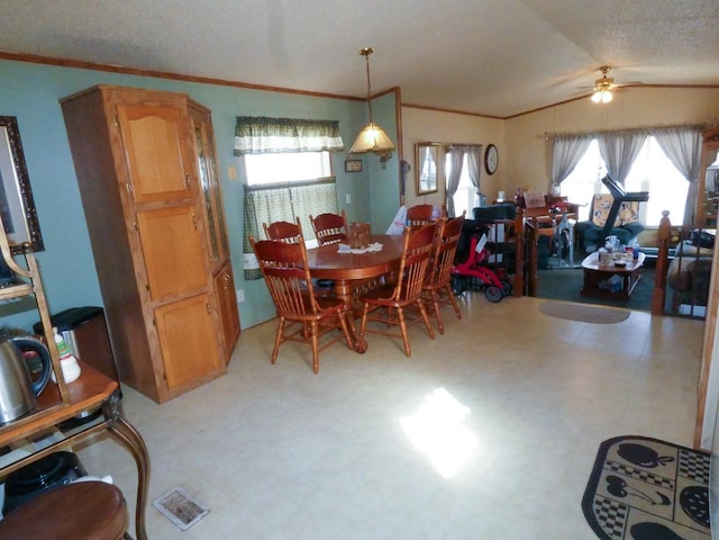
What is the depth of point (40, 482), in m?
1.586
